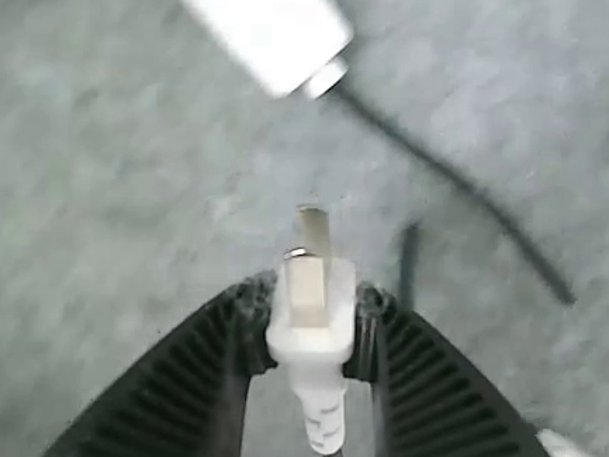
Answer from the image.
Which would the camera see as farther away: the surface at [429, 362] or the surface at [501, 325]?
surface at [501, 325]
From where this photo was taken, how far away is the surface at [491, 280], in mm? A rough figure will do. Leave out the unit.
235
Given 110mm, is the surface at [176, 47] nearer the camera than that?
no
camera to the surface at [549, 267] distance pls
[mm] A rough figure will do. Leave out the unit.
236
What's the distance to the surface at [103, 385] from the camera position, in mm? A rough figure will do. Leave out the unit.
232
What distance is there between the surface at [58, 397] and the surface at [501, 325], in mm? A rough figure will do. Leave out the unit.
163
dist the surface at [429, 362] to the surface at [176, 47], in mm? A rough figure will do. Leave out the unit.
134
